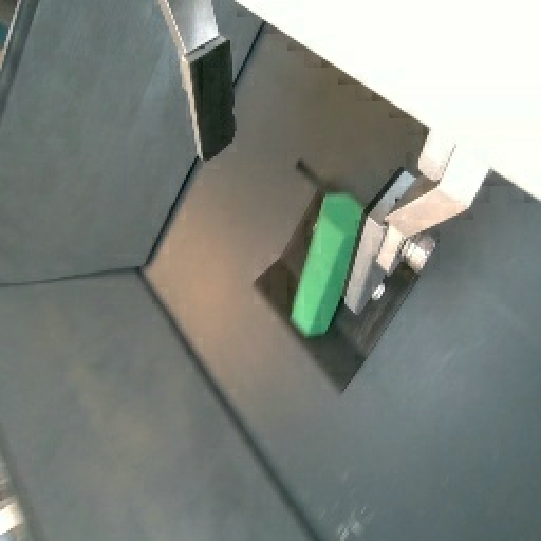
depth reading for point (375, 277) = 12.0 cm.
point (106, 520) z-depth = 33.1 cm.
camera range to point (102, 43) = 36.4 cm.
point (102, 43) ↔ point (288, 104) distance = 21.3 cm.
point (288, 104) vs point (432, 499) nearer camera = Point (432, 499).
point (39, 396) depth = 37.8 cm.
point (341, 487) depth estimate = 33.6 cm.
